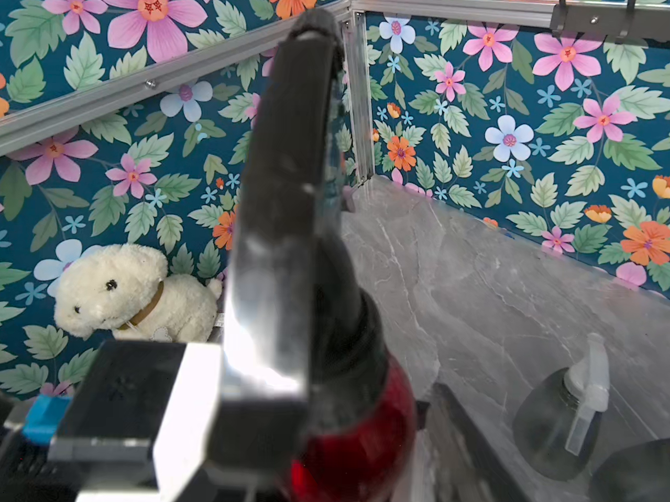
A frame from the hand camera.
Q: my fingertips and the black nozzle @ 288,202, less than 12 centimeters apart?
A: yep
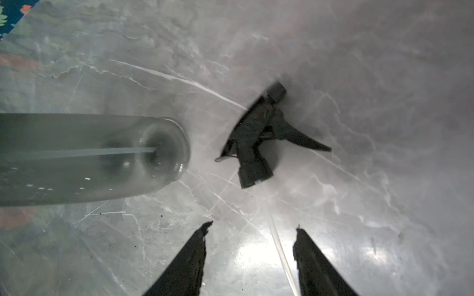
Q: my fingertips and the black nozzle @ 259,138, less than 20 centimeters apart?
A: yep
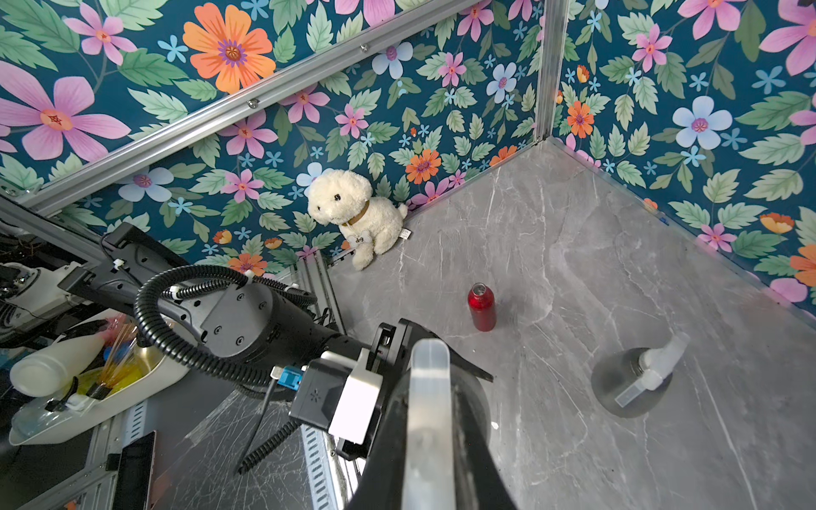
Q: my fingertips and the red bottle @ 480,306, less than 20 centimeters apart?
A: nope
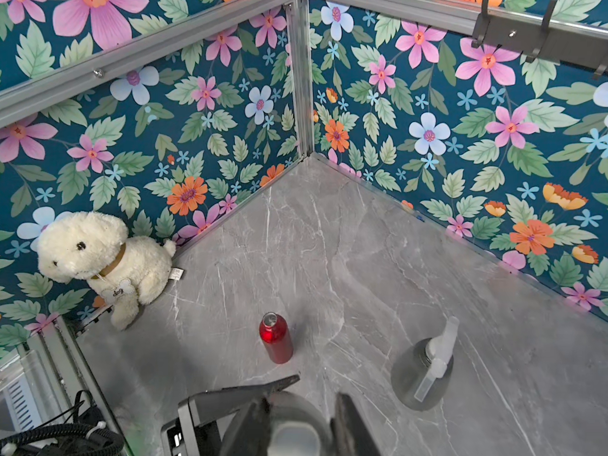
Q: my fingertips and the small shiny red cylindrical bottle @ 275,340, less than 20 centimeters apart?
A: nope
